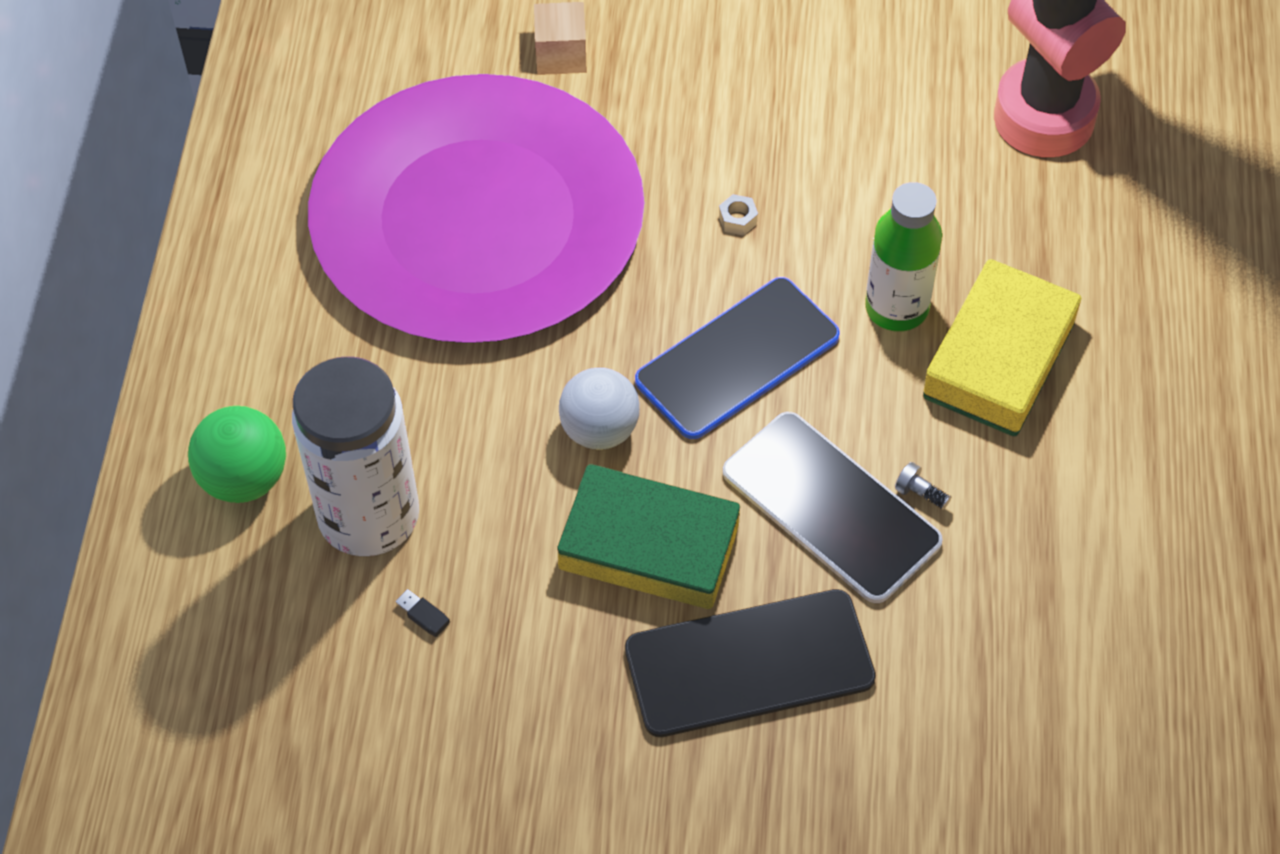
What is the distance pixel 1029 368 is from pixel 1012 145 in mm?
226

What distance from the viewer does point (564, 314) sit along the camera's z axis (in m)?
1.61

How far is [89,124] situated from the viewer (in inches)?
78.73

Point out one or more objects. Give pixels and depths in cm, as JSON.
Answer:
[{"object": "ball", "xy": [599, 408], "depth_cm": 152.4}]

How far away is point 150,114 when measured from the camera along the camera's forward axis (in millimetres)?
2191

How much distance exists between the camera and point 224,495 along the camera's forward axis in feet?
4.96

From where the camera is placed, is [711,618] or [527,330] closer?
[711,618]

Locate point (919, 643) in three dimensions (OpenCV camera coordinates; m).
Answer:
(0.187, 0.145, 1.487)

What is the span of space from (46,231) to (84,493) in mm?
283

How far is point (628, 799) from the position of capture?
1430mm

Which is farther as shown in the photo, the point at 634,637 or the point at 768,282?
the point at 768,282

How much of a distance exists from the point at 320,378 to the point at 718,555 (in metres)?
0.29

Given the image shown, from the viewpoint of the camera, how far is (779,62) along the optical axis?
1755 mm

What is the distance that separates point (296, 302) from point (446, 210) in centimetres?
13.4

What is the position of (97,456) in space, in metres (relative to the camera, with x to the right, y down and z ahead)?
(-0.512, 0.028, 2.103)

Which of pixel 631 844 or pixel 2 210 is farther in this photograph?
pixel 2 210

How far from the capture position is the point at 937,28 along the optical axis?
1.77 metres

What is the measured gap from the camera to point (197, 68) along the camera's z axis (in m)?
2.63
